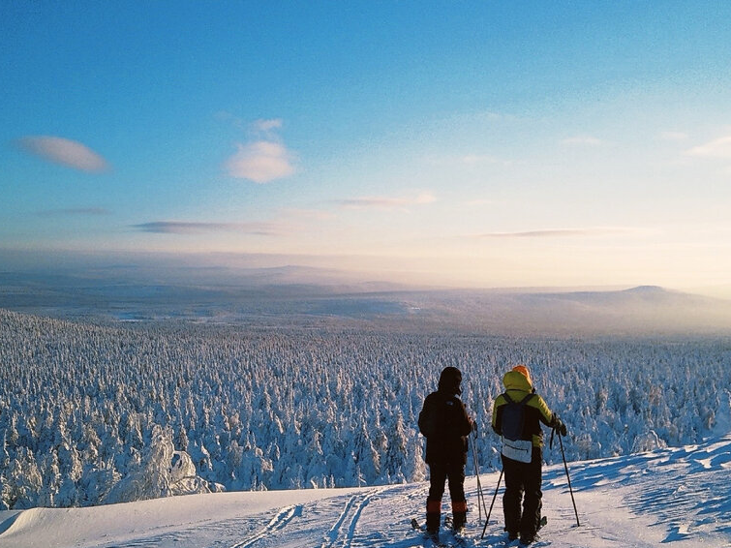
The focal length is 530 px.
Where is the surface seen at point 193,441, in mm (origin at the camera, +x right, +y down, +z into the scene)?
(-15301, 15394, 49878)

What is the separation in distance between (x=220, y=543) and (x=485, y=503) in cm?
397

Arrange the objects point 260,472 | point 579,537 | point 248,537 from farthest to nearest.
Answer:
point 260,472 > point 248,537 > point 579,537

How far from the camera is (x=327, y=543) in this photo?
6.79 metres

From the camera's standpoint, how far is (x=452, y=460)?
21.4 feet

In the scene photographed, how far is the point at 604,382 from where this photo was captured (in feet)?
207

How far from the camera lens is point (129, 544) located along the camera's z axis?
775 centimetres

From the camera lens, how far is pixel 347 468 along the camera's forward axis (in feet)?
147

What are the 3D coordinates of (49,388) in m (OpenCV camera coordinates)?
(-39.98, 15.13, 72.92)

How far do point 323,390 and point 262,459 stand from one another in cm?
2999

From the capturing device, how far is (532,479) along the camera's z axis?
20.3 ft

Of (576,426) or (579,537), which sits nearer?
(579,537)

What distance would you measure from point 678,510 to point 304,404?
57178 millimetres

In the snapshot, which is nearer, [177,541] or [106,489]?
[177,541]

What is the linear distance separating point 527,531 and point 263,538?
359 centimetres

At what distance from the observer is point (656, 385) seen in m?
58.4

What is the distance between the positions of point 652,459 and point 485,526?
5.20 metres

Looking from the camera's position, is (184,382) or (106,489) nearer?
(106,489)

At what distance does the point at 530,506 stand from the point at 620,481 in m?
3.53

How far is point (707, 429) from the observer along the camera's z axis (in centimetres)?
4103

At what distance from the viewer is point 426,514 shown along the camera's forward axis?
7.17m

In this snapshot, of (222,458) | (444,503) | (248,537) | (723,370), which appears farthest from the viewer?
(723,370)

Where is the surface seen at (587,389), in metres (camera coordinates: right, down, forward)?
(26.01, 13.73, 59.30)
